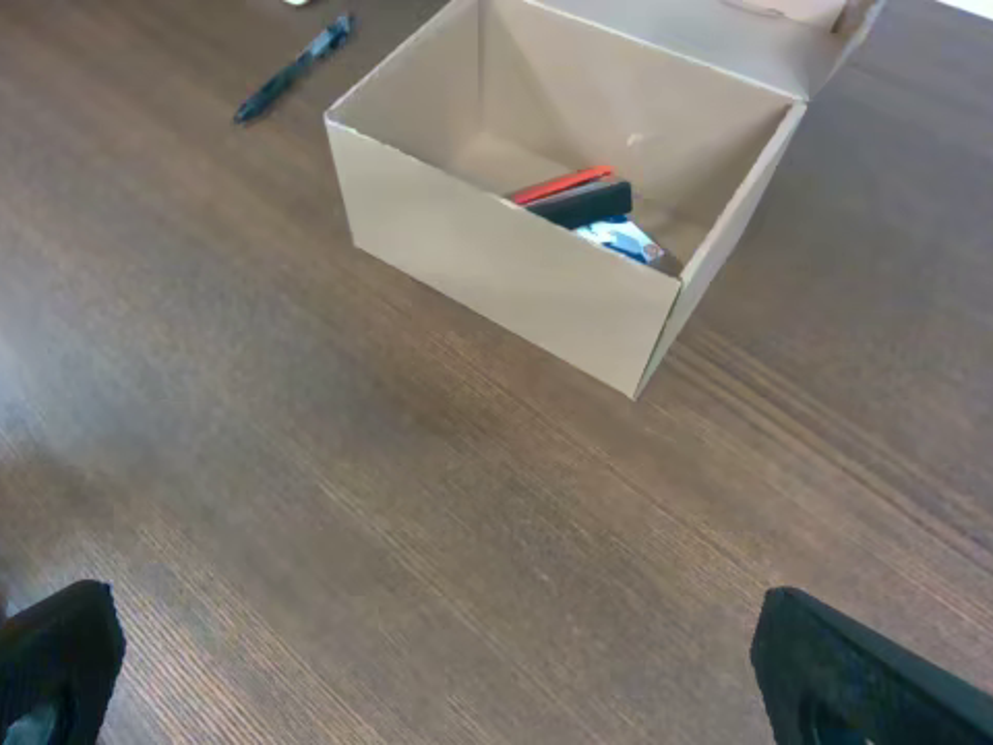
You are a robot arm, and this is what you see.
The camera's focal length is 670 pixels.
the box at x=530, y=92 ahead of fingertips along the gripper's axis: 374 mm
lateral correction for the box: right
